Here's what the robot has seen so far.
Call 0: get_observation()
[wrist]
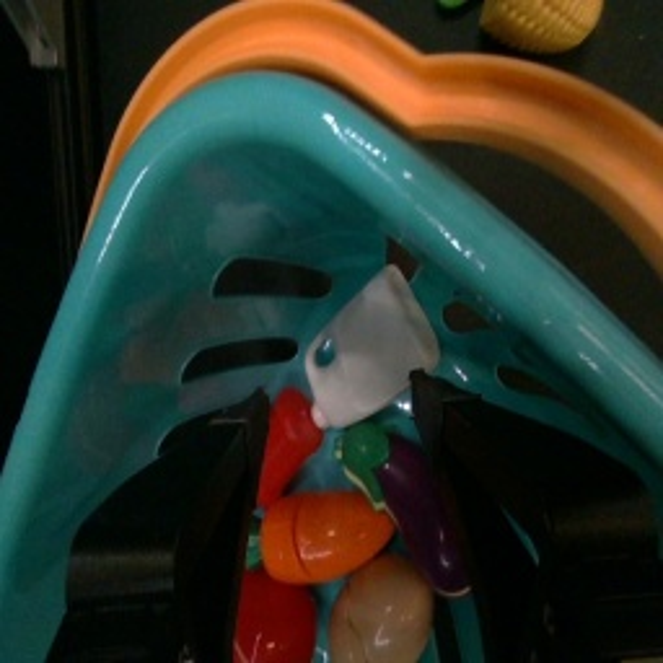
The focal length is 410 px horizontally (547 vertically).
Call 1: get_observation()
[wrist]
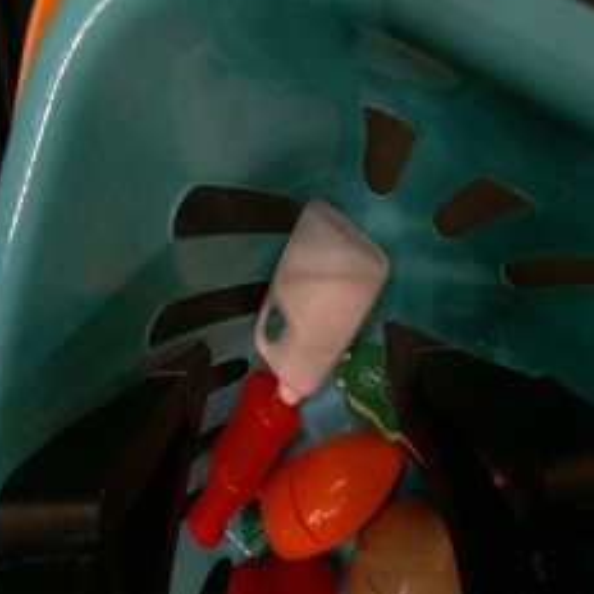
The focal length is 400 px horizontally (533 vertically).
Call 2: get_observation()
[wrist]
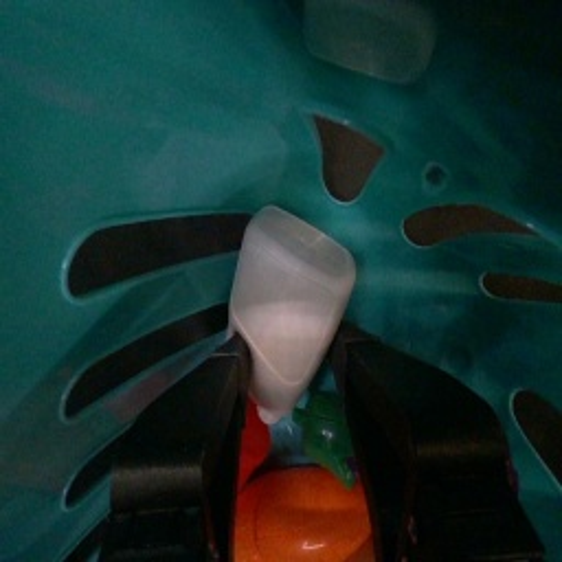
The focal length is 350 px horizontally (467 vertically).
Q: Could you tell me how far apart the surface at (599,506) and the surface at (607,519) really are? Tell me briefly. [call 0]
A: Around 0.2 centimeters, point to point.
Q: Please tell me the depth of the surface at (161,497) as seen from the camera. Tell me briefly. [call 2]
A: That's 6.9 centimeters.
